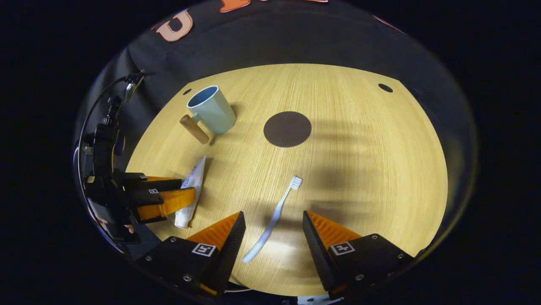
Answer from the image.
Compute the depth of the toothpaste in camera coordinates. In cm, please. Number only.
19.7

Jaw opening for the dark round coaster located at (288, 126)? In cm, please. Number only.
8.2

